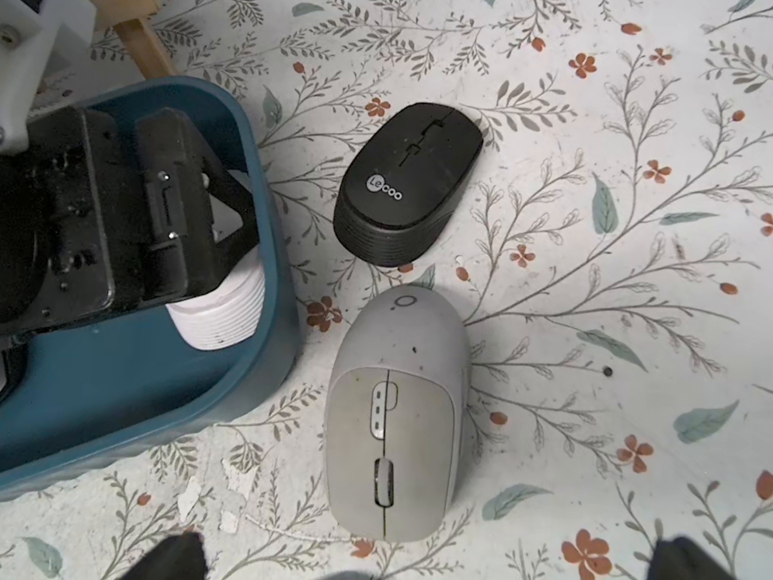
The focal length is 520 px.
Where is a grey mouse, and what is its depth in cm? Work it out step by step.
Pixel: (399, 380)
Edge pixels: (325, 406), (461, 420)
Size in pixels = sqrt((461 - 325)^2 + (420 - 406)^2) = 137 px
True size ≈ 6.0 cm
Depth = focal length * true size / size in pixels = 520 * 6.0 / 137 = 22.8 cm
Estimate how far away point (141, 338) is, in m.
0.28
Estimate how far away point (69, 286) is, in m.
0.17
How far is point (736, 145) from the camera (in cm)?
28.9
